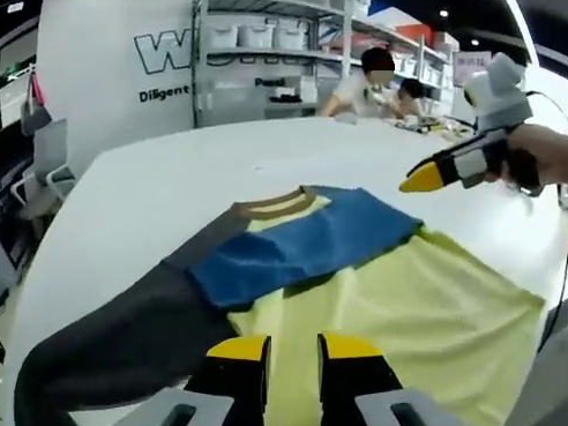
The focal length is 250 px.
From where the camera is, is the surface at (419, 71) the more distant one compared to the surface at (133, 67)? (yes/no) yes
Which of these is closer to the viewer: the surface at (128, 44) or the surface at (386, 165)? The surface at (386, 165) is the nearer one.
Depth comparison between the surface at (461, 187) and the surface at (404, 44): which is farther? The surface at (404, 44) is more distant.
